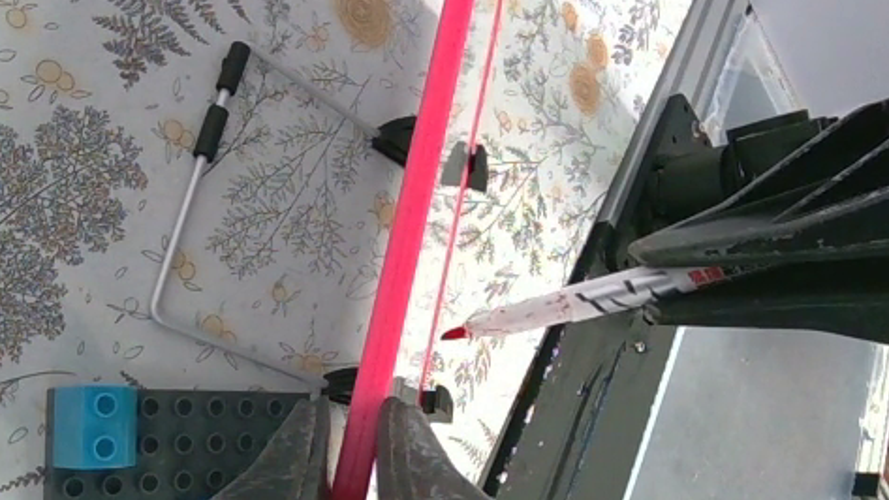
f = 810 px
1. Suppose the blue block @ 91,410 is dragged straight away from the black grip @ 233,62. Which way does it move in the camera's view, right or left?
left
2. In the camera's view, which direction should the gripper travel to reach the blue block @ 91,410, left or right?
left
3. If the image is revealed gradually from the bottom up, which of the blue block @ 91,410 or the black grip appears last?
the black grip
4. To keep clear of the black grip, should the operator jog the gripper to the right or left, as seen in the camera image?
right
